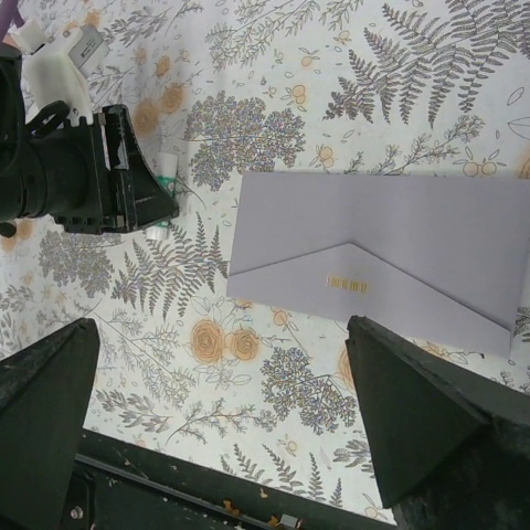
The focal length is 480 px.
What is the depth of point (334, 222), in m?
0.363
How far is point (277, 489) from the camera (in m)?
0.392
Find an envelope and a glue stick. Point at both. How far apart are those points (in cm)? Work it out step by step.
Envelope: at (390, 248), depth ≈ 33.6 cm
Glue stick: at (166, 162), depth ≈ 47.3 cm
Difference across the image ≈ 19.7 cm
Depth difference = 47.3 - 33.6 = 13.7 cm
Total distance = sqrt(difference across the image^2 + depth difference^2) = sqrt(19.7^2 + 13.7^2) = 24.0 cm
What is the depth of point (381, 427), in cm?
11.9
